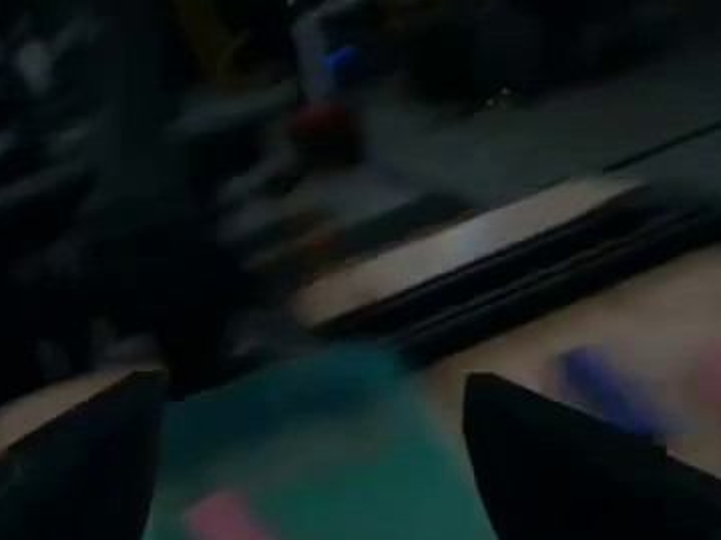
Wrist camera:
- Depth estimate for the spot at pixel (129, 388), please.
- Roughly 9.2 cm.
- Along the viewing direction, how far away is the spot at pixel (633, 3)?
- It's 450.0 cm away.
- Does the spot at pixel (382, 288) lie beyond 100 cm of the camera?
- no
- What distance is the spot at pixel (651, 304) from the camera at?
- It's roughly 43.6 cm from the lens.
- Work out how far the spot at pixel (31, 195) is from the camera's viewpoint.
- Close to 56.9 cm.
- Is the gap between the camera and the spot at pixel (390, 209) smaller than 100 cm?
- no
